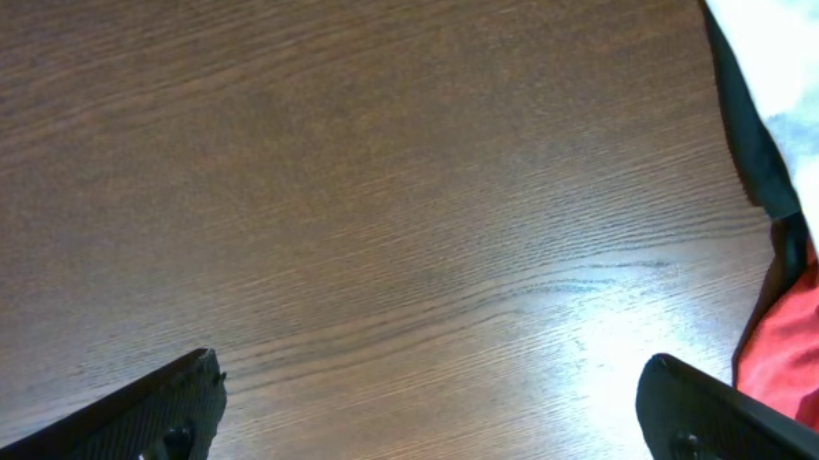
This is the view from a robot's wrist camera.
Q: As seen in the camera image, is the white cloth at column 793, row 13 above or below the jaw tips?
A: Above
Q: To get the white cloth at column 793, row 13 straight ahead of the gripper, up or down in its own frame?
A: Up
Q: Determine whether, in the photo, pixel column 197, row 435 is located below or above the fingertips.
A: Below
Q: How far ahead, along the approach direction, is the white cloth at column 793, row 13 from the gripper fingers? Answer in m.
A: 0.174 m
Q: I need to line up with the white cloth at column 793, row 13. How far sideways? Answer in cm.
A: Right: 18.2 cm
